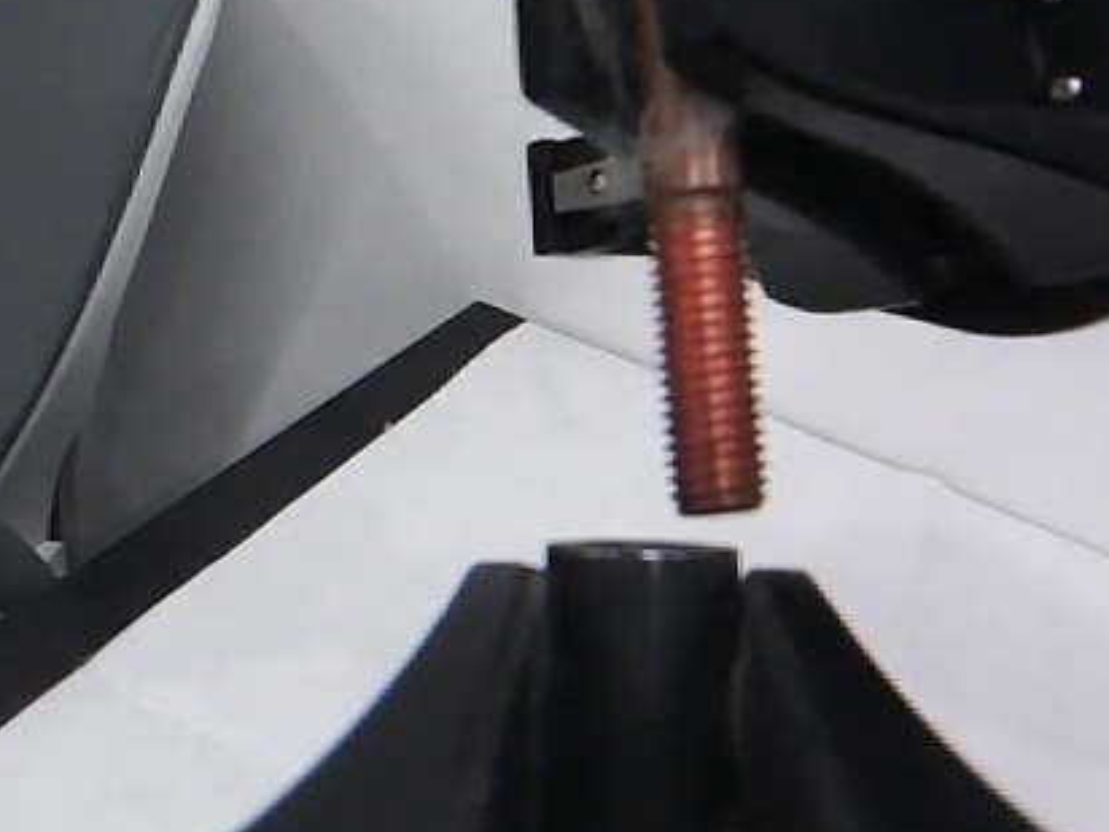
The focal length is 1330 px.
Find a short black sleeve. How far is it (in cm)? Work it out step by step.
Position in the image: (639, 801)
Opposite edges: (541, 754), (732, 758)
Apparent size = sqrt((732 - 541)^2 + (758 - 754)^2) = 191 px
Real size ≈ 1.5 cm
Depth = focal length * real size / apparent size = 1330 * 1.5 / 191 = 10.4 cm
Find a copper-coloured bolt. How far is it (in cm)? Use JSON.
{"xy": [703, 343], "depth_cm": 11.8}
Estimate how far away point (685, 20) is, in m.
0.115
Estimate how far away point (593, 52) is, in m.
0.122
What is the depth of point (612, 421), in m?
0.741
